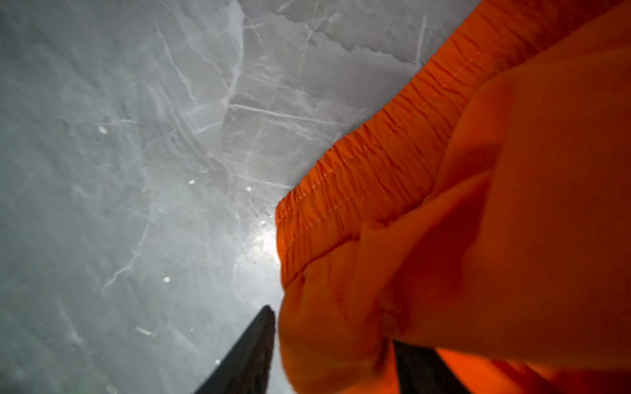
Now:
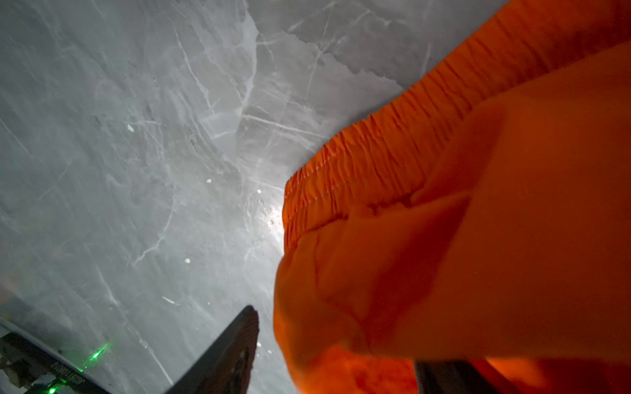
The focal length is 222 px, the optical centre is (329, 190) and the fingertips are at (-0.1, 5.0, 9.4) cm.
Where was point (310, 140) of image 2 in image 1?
[304, 126]
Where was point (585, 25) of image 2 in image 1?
out of view
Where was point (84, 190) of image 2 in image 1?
[46, 206]
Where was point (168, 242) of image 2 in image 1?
[143, 259]
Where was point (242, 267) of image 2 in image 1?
[231, 280]
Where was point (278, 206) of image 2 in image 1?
[271, 208]
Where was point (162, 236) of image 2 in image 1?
[137, 252]
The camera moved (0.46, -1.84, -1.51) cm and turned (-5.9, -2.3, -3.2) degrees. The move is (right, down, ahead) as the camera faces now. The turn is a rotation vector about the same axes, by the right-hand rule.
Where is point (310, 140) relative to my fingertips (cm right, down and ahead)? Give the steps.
Same point in image 1: (304, 126)
Lens distortion: small
Without the rotation = (304, 126) rotated by (5.9, 2.3, 3.2) degrees = (317, 100)
Shift in y = 100 - 140 = -40 px
Pixels from centre = 100 - 190 = -90 px
Depth = (focal length · move down - pixels from centre · move ahead) / shift = (222 · (-1.84) - (-90) · (-1.51)) / (-40) = (-408.48 - 135.9) / (-40) = -544.38 / (-40) = 13.6 cm
Right of the camera ≈ -1.2 cm
Down from the camera ≈ -2.9 cm
Offset = (right, down, depth) - fingertips = (-1.2, -2.9, 13.6) - (-0.1, 5.0, 9.4) = (-1.1, -7.9, 4.2) cm
Between the fingers? no
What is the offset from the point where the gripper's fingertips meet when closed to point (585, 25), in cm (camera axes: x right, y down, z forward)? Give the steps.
Same point in image 1: out of view, so can't triangulate
Depth by eye ≈ 8.5 cm
Right of the camera ≈ 9.9 cm
Down from the camera ≈ -6.0 cm
Offset = (right, down, depth) - fingertips = (9.9, -6.0, 8.5) - (-0.1, 5.0, 9.4) = (10.0, -11.0, -0.9) cm
Between the fingers? no
